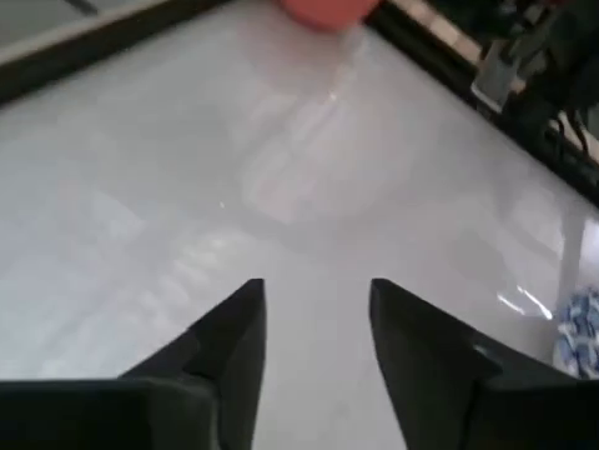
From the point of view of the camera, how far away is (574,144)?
0.58m

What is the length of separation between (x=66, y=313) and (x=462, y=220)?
0.37m

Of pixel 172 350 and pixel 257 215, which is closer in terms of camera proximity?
pixel 172 350

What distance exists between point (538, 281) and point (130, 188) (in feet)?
1.33

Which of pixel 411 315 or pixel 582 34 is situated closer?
pixel 411 315

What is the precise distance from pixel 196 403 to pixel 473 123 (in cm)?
58.2

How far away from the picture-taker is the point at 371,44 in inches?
21.47

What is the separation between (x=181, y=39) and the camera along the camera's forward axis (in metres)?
0.39

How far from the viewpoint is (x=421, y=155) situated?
45.7cm

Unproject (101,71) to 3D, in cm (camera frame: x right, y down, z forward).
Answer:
(-16.1, -12.5, 32.1)

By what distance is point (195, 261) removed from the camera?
271mm

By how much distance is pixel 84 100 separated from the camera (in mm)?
299

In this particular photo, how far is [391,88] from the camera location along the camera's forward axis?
509 mm

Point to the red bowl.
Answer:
(328, 10)

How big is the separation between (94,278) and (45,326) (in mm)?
37

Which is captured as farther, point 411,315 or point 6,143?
point 6,143

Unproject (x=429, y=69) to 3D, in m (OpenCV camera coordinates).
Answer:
(0.179, -0.214, 0.566)

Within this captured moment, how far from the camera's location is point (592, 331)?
0.31 metres
